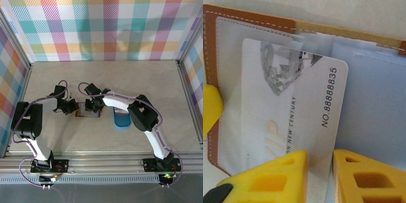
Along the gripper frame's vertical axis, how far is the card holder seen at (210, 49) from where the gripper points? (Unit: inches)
up by 1.5 inches

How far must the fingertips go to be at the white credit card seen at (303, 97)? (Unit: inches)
1.1 inches

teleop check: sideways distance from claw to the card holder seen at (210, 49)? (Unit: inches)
left by 2.4 inches

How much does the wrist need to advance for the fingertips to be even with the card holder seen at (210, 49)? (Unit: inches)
1.7 inches

